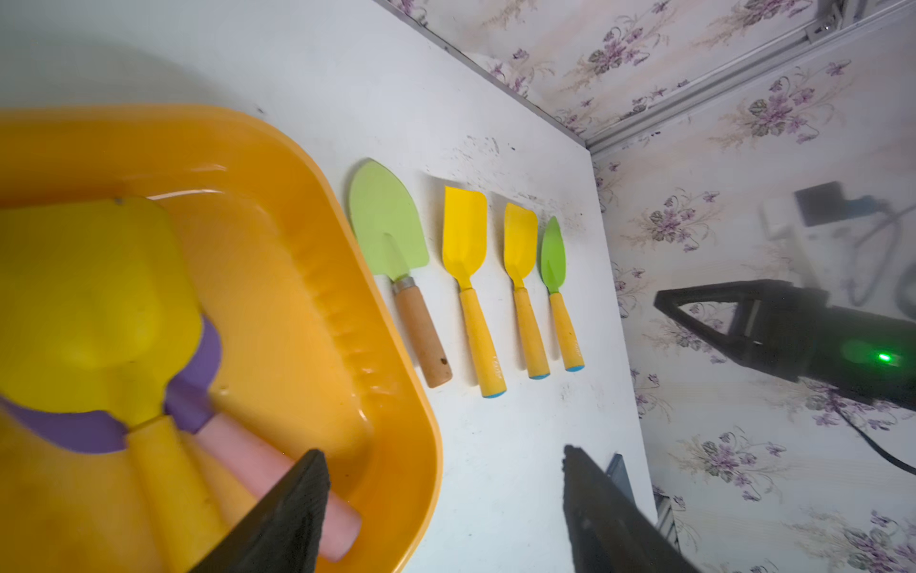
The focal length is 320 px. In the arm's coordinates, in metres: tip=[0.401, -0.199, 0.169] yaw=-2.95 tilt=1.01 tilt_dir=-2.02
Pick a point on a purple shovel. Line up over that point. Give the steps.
Purple shovel: at (233, 442)
Where the gripper would land: (282, 421)
Gap right in the image: about -0.027 m
Gap up in the image: about -0.007 m
Image right, in the arm's axes = (cos(yaw), sin(yaw)) = (cos(-2.95), sin(-2.95)) = (-0.982, -0.190)
Image up, in the arm's axes = (-sin(yaw), cos(yaw)) = (0.190, -0.982)
Move = gap right * image right + gap up * image up = -0.027 * (-0.982, -0.190) + (-0.007) * (0.190, -0.982) = (0.025, 0.012) m
Target = tip + move = (0.401, -0.199) + (0.025, 0.012) = (0.426, -0.187) m
Distance to move = sqrt(0.025^2 + 0.012^2) = 0.028 m
Lined up before the move (within 0.02 m)? 0.028 >= 0.02, so no
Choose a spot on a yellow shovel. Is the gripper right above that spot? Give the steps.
Yellow shovel: at (93, 308)
Where the gripper would land: (282, 421)
Gap right in the image: about -0.092 m
Gap up in the image: about 0.055 m
Image right, in the arm's axes = (cos(yaw), sin(yaw)) = (cos(-2.95), sin(-2.95)) = (-0.982, -0.190)
Image up, in the arm's axes = (-sin(yaw), cos(yaw)) = (0.190, -0.982)
Move = gap right * image right + gap up * image up = -0.092 * (-0.982, -0.190) + 0.055 * (0.190, -0.982) = (0.101, -0.037) m
Target = tip + move = (0.401, -0.199) + (0.101, -0.037) = (0.502, -0.236) m
Distance to move = sqrt(0.101^2 + (-0.037)^2) = 0.108 m
Lined up (within 0.02 m)? 0.108 >= 0.02, so no
